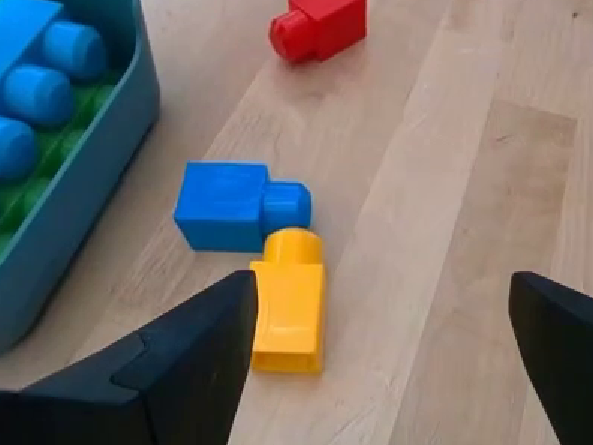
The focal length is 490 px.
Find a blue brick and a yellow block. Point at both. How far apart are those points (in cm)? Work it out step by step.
Blue brick: pixel (235, 206), depth ≈ 21.7 cm
Yellow block: pixel (289, 271), depth ≈ 19.7 cm
Offset in the image plane ≈ 3.8 cm
Depth offset = 21.7 - 19.7 = 2.0 cm
Straight-line distance = sqrt(offset in the image plane^2 + depth offset^2) = sqrt(3.8^2 + 2.0^2) = 4.3 cm
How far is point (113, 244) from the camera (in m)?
0.243
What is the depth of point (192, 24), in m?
0.330
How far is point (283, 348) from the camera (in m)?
0.183
